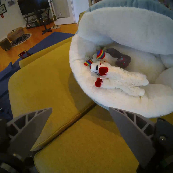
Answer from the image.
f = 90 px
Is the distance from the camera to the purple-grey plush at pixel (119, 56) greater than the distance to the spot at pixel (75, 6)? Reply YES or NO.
NO.
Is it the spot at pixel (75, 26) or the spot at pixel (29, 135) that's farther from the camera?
The spot at pixel (75, 26).
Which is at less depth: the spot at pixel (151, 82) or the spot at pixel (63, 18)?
The spot at pixel (151, 82).
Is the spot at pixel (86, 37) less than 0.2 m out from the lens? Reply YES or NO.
NO.
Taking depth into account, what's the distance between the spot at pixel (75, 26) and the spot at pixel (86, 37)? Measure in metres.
Around 2.996 m.
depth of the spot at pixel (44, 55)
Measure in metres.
Around 0.636 m.
